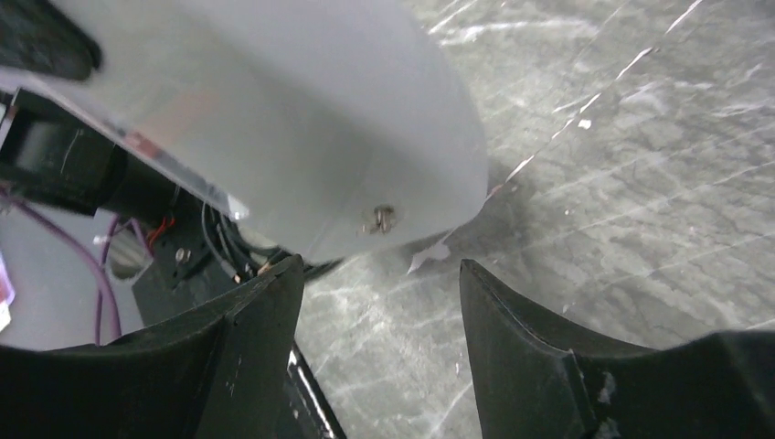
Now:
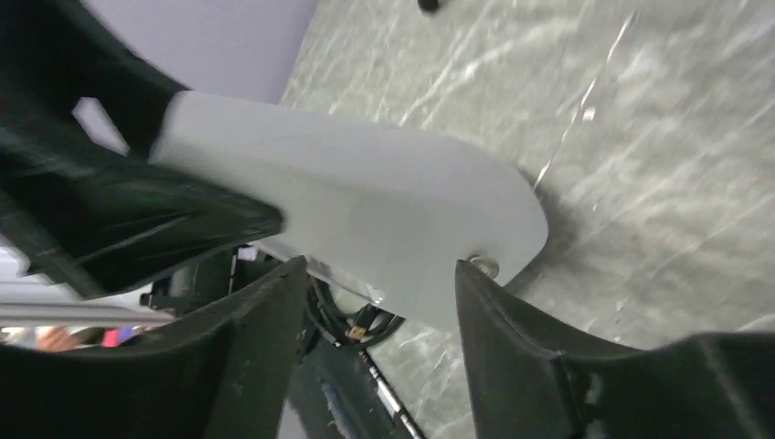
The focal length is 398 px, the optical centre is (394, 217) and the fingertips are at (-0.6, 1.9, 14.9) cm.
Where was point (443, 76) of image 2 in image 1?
[439, 26]
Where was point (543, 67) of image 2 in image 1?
[551, 61]
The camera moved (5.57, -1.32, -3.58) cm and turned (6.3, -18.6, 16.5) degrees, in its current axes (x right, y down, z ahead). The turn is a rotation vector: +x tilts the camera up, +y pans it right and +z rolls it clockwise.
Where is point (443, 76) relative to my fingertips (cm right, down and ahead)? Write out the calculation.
Match in image 1: (439, 26)
Lens distortion: small
Corrected for the turn = (439, 26) rotated by (-6.3, 18.6, -16.5) degrees = (518, 42)
Disparity in x = 518 − 443 = 75 px
Pixels from centre = 518 − 394 = 124 px
Depth = (focal length × move right − pixels from centre × move ahead) ÷ disparity = (398 × 5.57 − 124 × (-3.58)) ÷ 75 = (2216.86 − (-443.92)) ÷ 75 = 2660.78 ÷ 75 = 35.5 cm
Right of the camera = (x − centre x) × depth ÷ focal length = (443 − 394) × 35.5 ÷ 398 = 4.4 cm
Down from the camera = (y − centre y) × depth ÷ focal length = (76 − 217) × 35.5 ÷ 398 = -12.6 cm
From the fingertips = (right, down, depth) − fingertips = (4.4, -12.6, 35.5) − (-0.6, 1.9, 14.9) = (5.0, -14.5, 20.6) cm
Between the fingers? no
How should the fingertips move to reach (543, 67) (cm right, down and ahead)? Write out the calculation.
Match in image 1: (551, 61)
Lens distortion: small
Corrected for the turn = (551, 61) rotated by (-6.3, 18.6, -16.5) degrees = (657, 23)
Disparity in x = 657 − 543 = 114 px
Pixels from centre = 657 − 394 = 263 px
Depth = (focal length × move right − pixels from centre × move ahead) ÷ disparity = (398 × 5.57 − 263 × (-3.58)) ÷ 114 = (2216.86 − (-941.54)) ÷ 114 = 3158.4 ÷ 114 = 27.7 cm
Right of the camera ≈ 10.4 cm
Down from the camera ≈ -10.6 cm
From the fingertips = (right, down, depth) − fingertips = (10.4, -10.6, 27.7) − (-0.6, 1.9, 14.9) = (11.0, -12.5, 12.8) cm
Between the fingers? no
